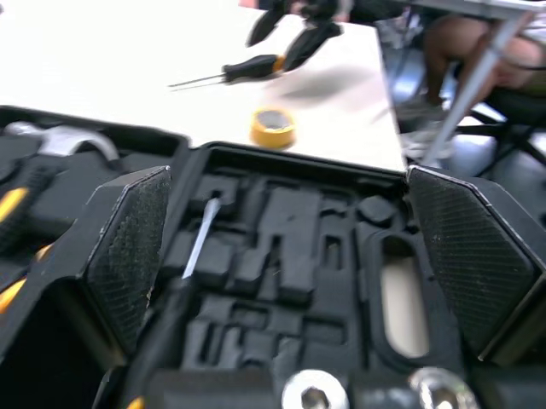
- For my depth test, please say which of the spot at pixel (260, 156) and the spot at pixel (413, 285) is the farther object.
- The spot at pixel (260, 156)
- Note to self: check how much farther the spot at pixel (51, 150) is from the camera than the spot at pixel (268, 353).
- 6.8 cm
- Using depth, how far is the spot at pixel (51, 150) from the spot at pixel (260, 156)?
- 16.2 cm
